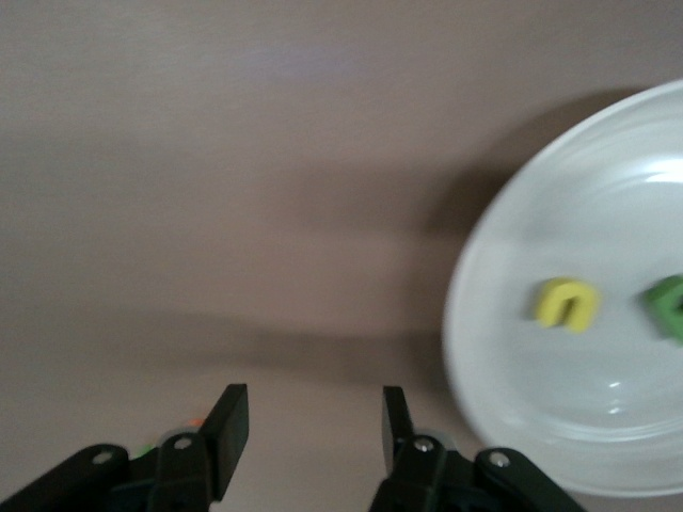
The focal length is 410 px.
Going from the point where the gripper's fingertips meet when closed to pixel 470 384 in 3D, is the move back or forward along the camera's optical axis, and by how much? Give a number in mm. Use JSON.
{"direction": "forward", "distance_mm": 27}

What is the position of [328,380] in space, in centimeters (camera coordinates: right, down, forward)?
(-0.9, 6.6, 22.1)

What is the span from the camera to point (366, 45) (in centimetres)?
17.2

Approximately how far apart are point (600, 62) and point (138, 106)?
0.653 ft

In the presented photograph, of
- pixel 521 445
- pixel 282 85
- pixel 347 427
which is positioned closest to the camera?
pixel 282 85

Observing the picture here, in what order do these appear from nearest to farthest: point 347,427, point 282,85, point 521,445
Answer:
point 282,85 < point 521,445 < point 347,427

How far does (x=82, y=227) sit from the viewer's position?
200 millimetres

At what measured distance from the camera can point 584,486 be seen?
206 millimetres

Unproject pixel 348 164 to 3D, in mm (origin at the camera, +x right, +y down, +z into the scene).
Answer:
(2, -42, 187)

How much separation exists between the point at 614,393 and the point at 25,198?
1.019ft

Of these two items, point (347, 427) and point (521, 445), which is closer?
point (521, 445)

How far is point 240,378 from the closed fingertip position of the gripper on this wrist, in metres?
0.075

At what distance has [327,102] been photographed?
17.9 centimetres

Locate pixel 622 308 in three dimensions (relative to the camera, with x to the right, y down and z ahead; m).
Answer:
(0.135, 0.025, 0.199)

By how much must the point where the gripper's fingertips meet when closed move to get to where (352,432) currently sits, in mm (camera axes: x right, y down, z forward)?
(16, 39, 68)

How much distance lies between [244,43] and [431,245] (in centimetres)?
12.1

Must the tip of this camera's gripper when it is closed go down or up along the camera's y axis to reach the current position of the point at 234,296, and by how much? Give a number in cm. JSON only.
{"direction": "up", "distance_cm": 4.0}

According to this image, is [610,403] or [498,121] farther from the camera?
[610,403]

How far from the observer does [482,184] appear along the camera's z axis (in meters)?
0.187

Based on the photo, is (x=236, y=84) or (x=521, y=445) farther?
(x=521, y=445)

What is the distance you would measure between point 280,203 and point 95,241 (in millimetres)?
95

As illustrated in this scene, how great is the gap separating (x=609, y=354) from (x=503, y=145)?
0.393 feet

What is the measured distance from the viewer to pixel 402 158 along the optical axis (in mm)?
185

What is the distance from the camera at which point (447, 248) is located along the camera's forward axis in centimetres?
19.7

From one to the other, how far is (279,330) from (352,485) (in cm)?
11.0

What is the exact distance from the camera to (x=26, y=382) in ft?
0.750

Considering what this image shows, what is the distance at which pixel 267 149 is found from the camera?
0.186 metres
